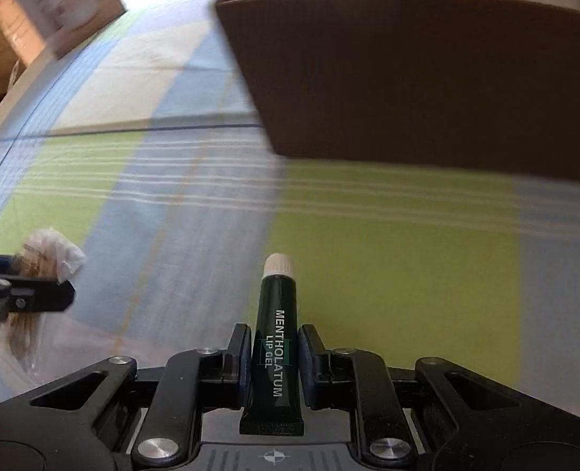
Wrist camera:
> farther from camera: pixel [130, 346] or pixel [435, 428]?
Pixel [130, 346].
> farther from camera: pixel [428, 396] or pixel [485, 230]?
Pixel [485, 230].
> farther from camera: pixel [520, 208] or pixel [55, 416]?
Pixel [520, 208].
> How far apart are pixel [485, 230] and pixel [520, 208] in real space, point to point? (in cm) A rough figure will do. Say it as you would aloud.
Three centimetres.
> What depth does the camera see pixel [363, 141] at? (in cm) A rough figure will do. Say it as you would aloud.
Twenty-three centimetres.
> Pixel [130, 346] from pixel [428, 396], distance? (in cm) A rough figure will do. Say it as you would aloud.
Nineteen centimetres.
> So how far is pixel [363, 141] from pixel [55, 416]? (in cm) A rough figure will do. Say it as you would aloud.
Twenty-two centimetres.
